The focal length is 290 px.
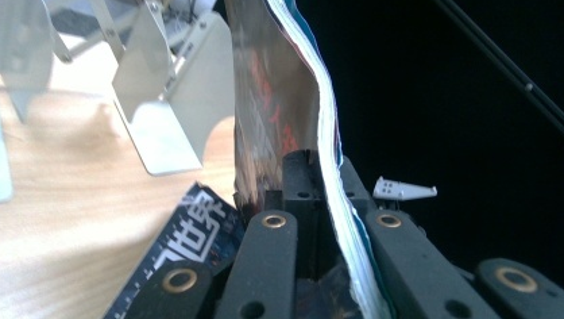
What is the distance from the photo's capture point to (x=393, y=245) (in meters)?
0.064

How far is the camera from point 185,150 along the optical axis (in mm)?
442

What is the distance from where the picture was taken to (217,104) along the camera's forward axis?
0.411 meters

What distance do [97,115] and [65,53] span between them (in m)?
0.080

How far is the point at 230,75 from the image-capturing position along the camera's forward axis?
39.4 cm

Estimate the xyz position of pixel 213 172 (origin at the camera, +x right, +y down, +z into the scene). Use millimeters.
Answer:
(-106, 20, 457)

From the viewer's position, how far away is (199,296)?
0.053 meters

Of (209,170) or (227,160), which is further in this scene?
(227,160)

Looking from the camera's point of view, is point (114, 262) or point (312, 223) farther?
point (114, 262)

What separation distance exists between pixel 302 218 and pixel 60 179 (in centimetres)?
33.0

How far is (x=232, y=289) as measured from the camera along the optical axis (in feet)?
0.170

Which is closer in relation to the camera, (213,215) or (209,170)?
(213,215)

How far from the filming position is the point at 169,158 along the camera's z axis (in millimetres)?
413

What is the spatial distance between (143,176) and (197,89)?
14.8 centimetres

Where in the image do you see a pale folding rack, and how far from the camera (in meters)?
(163, 111), 0.460 meters

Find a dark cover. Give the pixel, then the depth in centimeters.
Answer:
(192, 225), 31.7 centimeters

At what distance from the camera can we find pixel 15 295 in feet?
0.779

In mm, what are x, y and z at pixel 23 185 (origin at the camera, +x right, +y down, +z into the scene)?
(-251, 26, 283)

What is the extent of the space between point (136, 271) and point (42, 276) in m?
0.083
